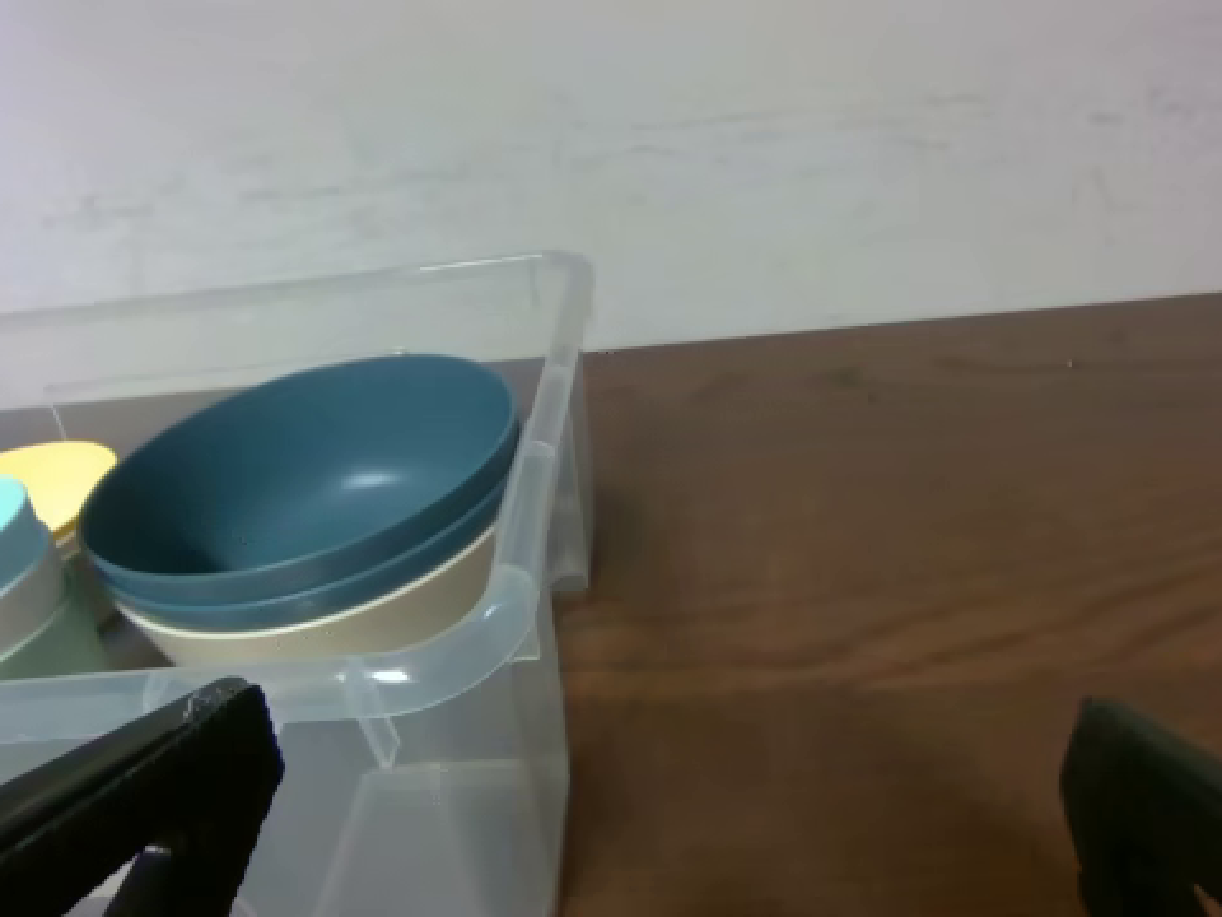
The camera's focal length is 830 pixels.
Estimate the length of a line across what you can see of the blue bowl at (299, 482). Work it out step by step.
True span ≈ 15.3 cm
Edges: (89, 553), (514, 412)
Span in pixels = √((514 - 89)² + (553 - 412)²) = 448 px
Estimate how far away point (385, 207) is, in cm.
56.2
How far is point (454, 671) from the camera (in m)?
0.167
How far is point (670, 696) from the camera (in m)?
0.322
